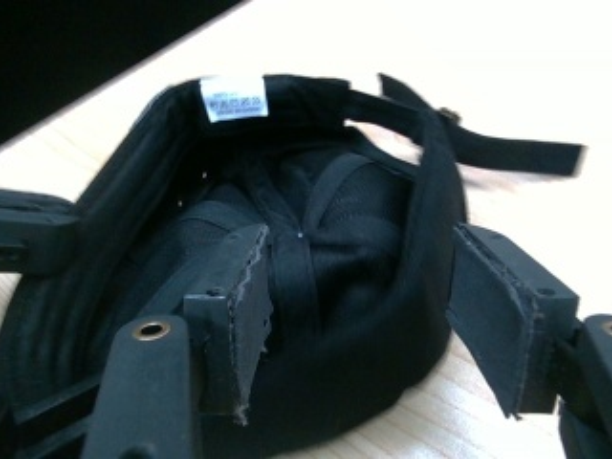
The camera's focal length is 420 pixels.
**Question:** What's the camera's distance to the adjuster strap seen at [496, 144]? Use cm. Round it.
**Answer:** 21 centimeters or so.

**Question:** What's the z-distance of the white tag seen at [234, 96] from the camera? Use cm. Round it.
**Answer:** Depth: 20 centimeters.

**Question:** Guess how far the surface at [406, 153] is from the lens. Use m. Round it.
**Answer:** It's 0.23 meters away.

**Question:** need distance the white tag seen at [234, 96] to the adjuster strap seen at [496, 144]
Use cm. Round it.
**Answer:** Around 13 centimeters, point to point.

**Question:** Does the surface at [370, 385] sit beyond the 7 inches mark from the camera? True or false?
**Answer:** False.

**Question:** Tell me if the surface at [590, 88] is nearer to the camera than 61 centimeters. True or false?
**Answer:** True.

